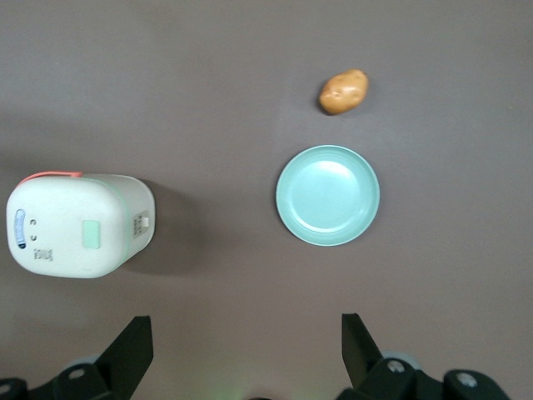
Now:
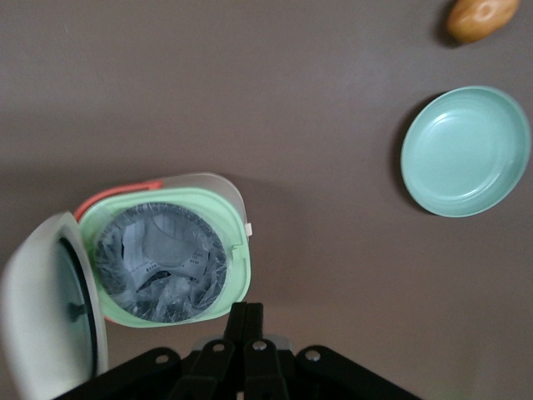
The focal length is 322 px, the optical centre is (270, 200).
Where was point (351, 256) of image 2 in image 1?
[236, 262]
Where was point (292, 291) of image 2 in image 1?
[187, 281]
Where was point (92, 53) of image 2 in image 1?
[70, 80]
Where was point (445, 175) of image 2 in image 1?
[314, 210]
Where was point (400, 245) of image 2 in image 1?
[276, 261]
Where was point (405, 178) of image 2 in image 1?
[278, 205]
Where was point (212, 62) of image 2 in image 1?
[150, 99]
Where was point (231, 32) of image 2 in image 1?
[166, 80]
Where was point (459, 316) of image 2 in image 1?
[322, 332]
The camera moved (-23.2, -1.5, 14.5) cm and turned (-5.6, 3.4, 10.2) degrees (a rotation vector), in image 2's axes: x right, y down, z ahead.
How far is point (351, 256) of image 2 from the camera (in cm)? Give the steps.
Same point in image 1: (236, 262)
Lens distortion: small
Corrected for the turn = (236, 262) rotated by (5.6, -3.4, -10.2) degrees = (226, 237)
Shift in x = 226 - 351 = -125 px
Pixels from centre = 226 - 270 = -44 px
Depth = (focal length * move right - pixels from centre * move ahead) / shift = (322 * (-23.2) - (-44) * 14.5) / (-125) = (-7470.4 - (-638)) / (-125) = -6832.4 / (-125) = 54.7 cm
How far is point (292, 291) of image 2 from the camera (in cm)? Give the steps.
Same point in image 1: (187, 281)
Lens distortion: small
Corrected for the turn = (187, 281) rotated by (5.6, -3.4, -10.2) degrees = (181, 264)
Shift in x = 181 - 292 = -111 px
Pixels from centre = 181 - 270 = -89 px
Depth = (focal length * move right - pixels from centre * move ahead) / shift = (322 * (-23.2) - (-89) * 14.5) / (-111) = (-7470.4 - (-1290.5)) / (-111) = -6179.9 / (-111) = 55.7 cm
